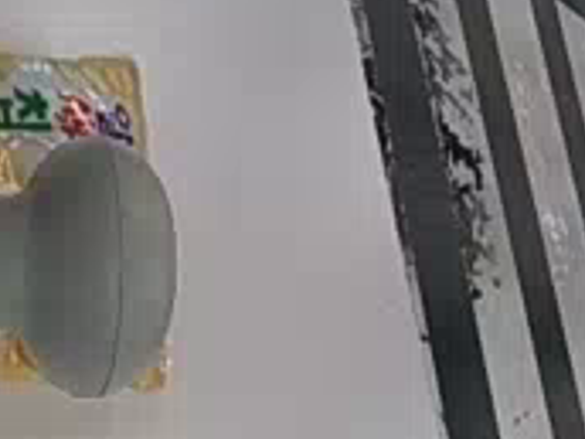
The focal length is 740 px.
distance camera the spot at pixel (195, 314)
46.9 centimeters
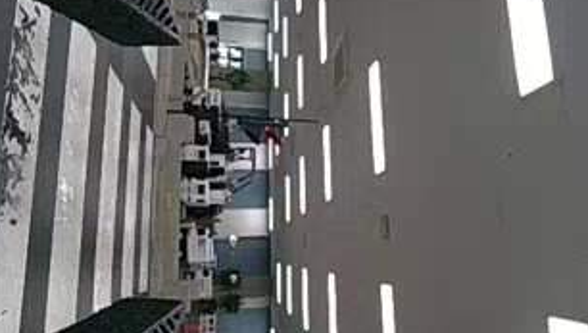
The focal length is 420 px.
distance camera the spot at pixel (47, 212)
279.4 centimeters
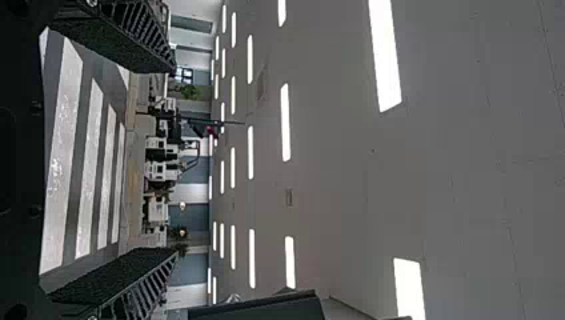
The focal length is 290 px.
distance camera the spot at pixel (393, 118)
230.1 centimeters
